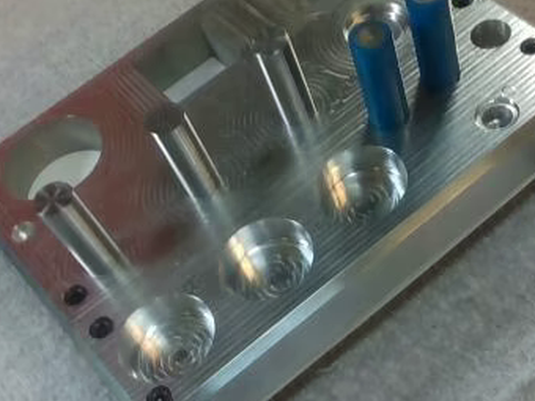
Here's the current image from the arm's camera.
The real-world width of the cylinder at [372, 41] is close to 0.6 inches.
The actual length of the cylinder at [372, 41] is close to 1.8 inches.
